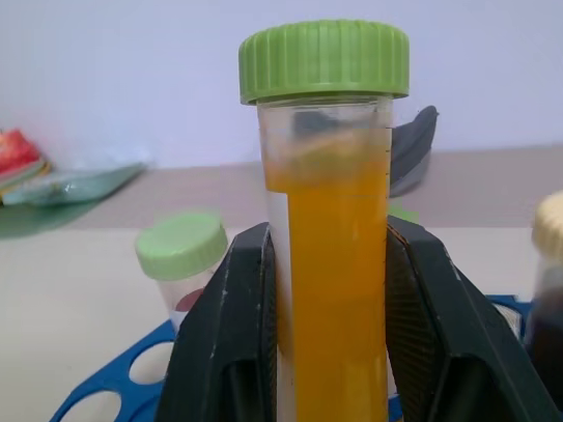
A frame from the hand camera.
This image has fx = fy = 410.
The picture puts the yellow tube located at (329,274) at a depth of 75 millimetres.
The depth gap between the point at (429,248) and the farther point at (539,231) is 55 millimetres.
Relative to the point at (288,261), the point at (169,289) is further back by 80 millimetres.
Between the point at (539,231) and the yellow tube located at (329,274), the distance is 90 millimetres.
The point at (331,340) appears at a camera distance of 78 millimetres.
The depth of the point at (417,275) is 69 millimetres.
